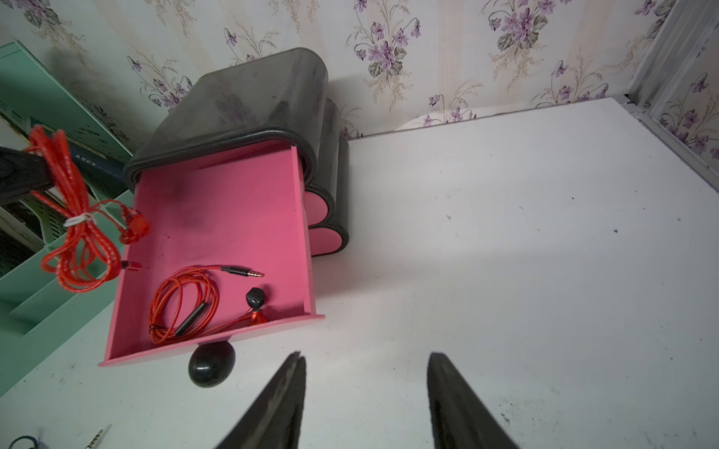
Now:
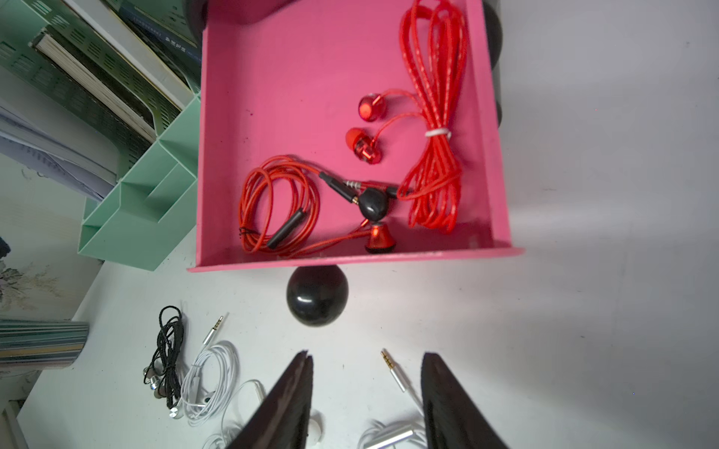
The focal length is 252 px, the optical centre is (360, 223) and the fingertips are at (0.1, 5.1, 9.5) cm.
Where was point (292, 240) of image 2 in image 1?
[196, 327]
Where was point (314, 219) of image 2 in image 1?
[214, 309]
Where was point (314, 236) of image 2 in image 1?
[212, 323]
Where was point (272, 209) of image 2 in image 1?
[181, 305]
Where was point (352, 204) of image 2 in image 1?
[243, 298]
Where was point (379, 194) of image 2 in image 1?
[259, 291]
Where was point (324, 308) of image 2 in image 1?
[216, 371]
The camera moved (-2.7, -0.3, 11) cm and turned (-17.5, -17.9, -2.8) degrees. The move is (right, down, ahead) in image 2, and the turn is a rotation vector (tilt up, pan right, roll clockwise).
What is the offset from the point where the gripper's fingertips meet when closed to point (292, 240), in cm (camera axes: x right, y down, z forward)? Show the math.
In image 1: (196, 327)
Lens distortion: small
With the camera's turn undone = (196, 327) rotated by (17.5, 17.9, 2.8) degrees = (296, 232)
Parallax in y = 232 − 240 = -8 px, too small to triangulate
Estimated depth ≈ 15.5 cm
Right of the camera = (x − centre x) × depth / focal length = (292 − 360) × 15.5 / 252 = -4.2 cm
Down from the camera = (y − centre y) × depth / focal length = (240 − 223) × 15.5 / 252 = 1.0 cm
From the fingertips = (right, down, depth) − fingertips = (-4.2, 1.0, 15.5) − (0.1, 5.1, 9.5) = (-4.3, -4.1, 6.0) cm
Would closing now pinch that exact spot? no
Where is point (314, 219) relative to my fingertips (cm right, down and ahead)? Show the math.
In image 1: (214, 309)
Lens distortion: small
With the camera's turn undone = (214, 309) rotated by (17.5, 17.9, 2.8) degrees = (309, 219)
Parallax in x = 309 − 314 = -5 px, too small to triangulate
Estimated depth ≈ 15.0 cm
Right of the camera = (x − centre x) × depth / focal length = (314 − 360) × 15.0 / 252 = -2.7 cm
Down from the camera = (y − centre y) × depth / focal length = (219 − 223) × 15.0 / 252 = -0.2 cm
From the fingertips = (right, down, depth) − fingertips = (-2.7, -0.2, 15.0) − (0.1, 5.1, 9.5) = (-2.8, -5.3, 5.5) cm
Would closing now pinch that exact spot? no
